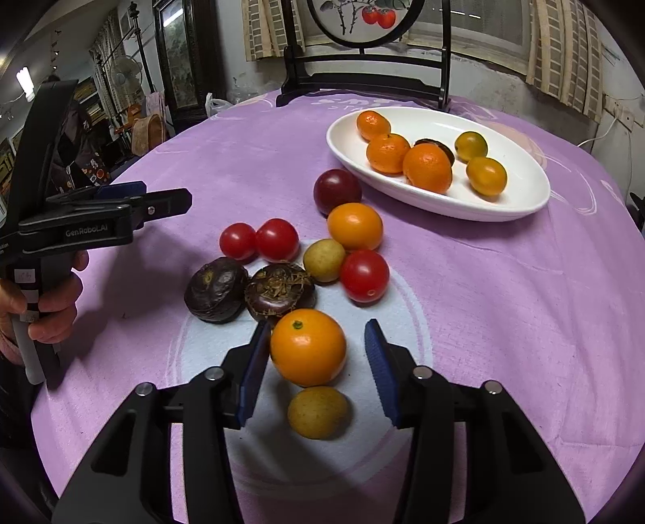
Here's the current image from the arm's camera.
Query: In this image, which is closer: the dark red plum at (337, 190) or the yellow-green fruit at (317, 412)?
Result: the yellow-green fruit
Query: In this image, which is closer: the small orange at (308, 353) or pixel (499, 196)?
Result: the small orange at (308, 353)
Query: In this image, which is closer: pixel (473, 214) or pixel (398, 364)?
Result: pixel (398, 364)
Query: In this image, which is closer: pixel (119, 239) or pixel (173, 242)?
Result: pixel (119, 239)
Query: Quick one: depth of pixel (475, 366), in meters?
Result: 0.109 m
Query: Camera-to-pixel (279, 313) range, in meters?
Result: 0.130 m
